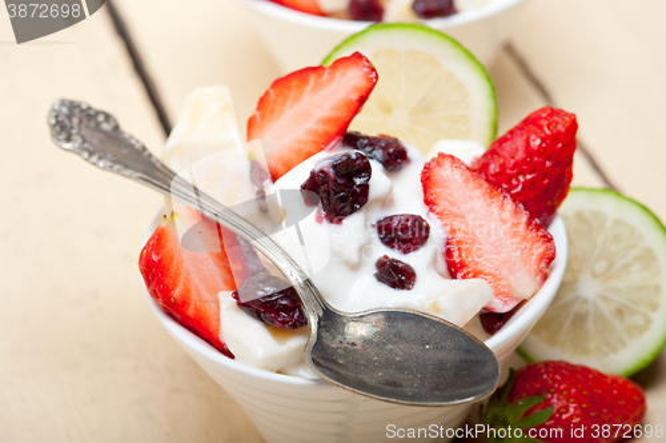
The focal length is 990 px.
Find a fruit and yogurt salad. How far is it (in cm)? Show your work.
Location: (360, 216)
Edges: (148, 240), (564, 196)
Size in pixels = √((564 − 148)² + (240 − 196)²) = 418 px
True size ≈ 10.5 cm
Depth = focal length × true size ÷ size in pixels = 990 × 10.5 ÷ 418 = 24.9 cm
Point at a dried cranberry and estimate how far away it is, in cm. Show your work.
Location: (272, 302)
Edges: (241, 283), (307, 323)
Size in pixels = √((307 − 241)² + (323 − 283)²) = 77 px
True size ≈ 1.8 cm
Depth = focal length × true size ÷ size in pixels = 990 × 1.8 ÷ 77 = 23.1 cm
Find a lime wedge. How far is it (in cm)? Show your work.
Location: (422, 87)
Edges: (342, 42), (496, 130)
Size in pixels = √((496 − 342)² + (130 − 42)²) = 177 px
True size ≈ 5.4 cm
Depth = focal length × true size ÷ size in pixels = 990 × 5.4 ÷ 177 = 30.2 cm
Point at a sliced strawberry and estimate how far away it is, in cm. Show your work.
Location: (486, 232)
Edges: (430, 160), (534, 292)
Size in pixels = √((534 − 430)² + (292 − 160)²) = 168 px
True size ≈ 4.2 cm
Depth = focal length × true size ÷ size in pixels = 990 × 4.2 ÷ 168 = 24.8 cm
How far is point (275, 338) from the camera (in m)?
0.23
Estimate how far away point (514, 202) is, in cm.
25.3
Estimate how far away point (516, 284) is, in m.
0.25
